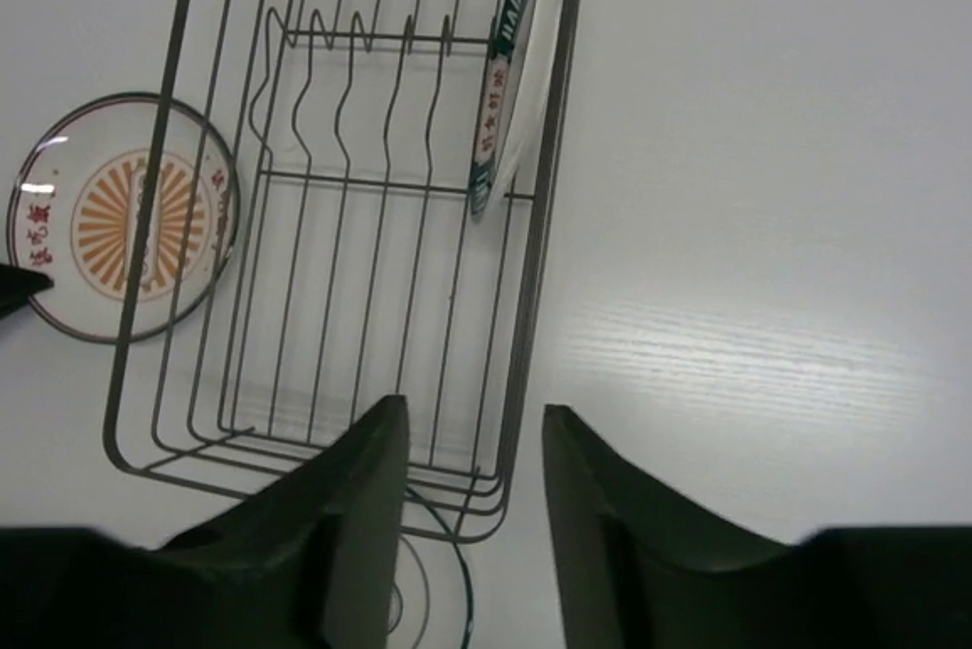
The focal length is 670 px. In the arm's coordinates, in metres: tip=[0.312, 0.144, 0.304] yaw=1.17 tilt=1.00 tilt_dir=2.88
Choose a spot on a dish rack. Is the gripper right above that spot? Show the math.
Dish rack: at (363, 290)
Where the gripper would land: (569, 409)
Gap right in the image ≈ -0.148 m
Gap up in the image ≈ 0.087 m
Image right, in the arm's axes = (cos(yaw), sin(yaw)) = (cos(1.17), sin(1.17)) = (0.390, 0.921)
Image up, in the arm's axes = (-sin(yaw), cos(yaw)) = (-0.921, 0.390)
Move = gap right × image right + gap up × image up = -0.148 × (0.390, 0.921) + 0.087 × (-0.921, 0.390) = (-0.138, -0.102) m
Goal = tip + move = (0.312, 0.144) + (-0.138, -0.102) = (0.174, 0.042) m
Length of the move = √((-0.138)² + (-0.102)²) = 0.172 m
Lined up (within 0.02 m)? 0.172 ≥ 0.02, so no
